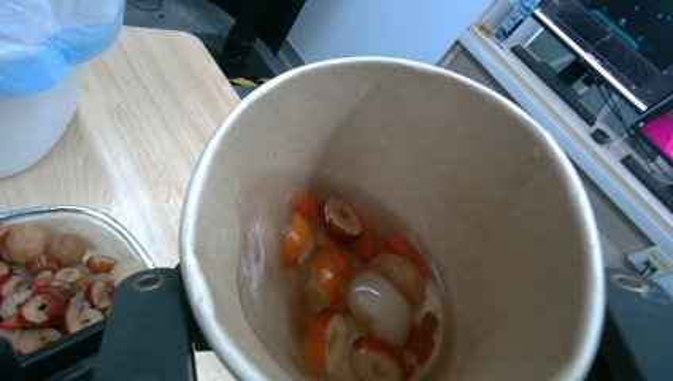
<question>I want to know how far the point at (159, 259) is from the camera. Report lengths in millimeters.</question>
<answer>350</answer>
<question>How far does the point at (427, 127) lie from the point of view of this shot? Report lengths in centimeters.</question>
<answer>10.3</answer>
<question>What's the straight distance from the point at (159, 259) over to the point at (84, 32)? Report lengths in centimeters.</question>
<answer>21.1</answer>
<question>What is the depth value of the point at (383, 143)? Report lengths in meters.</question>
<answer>0.117</answer>
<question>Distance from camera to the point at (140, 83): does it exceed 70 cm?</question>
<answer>no</answer>
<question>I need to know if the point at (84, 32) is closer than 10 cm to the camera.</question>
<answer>no</answer>
